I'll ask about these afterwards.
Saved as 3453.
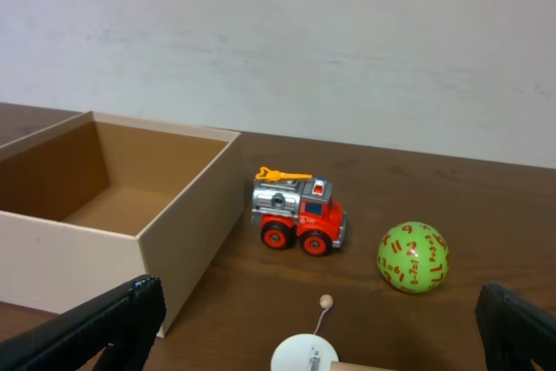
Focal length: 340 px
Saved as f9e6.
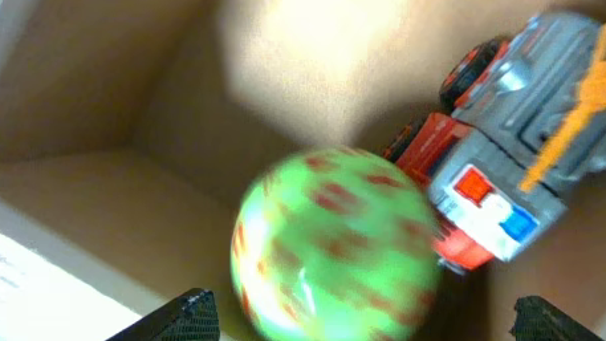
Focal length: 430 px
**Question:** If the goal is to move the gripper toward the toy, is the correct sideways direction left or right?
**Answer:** Right.

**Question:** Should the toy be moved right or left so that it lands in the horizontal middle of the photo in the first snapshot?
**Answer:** Left.

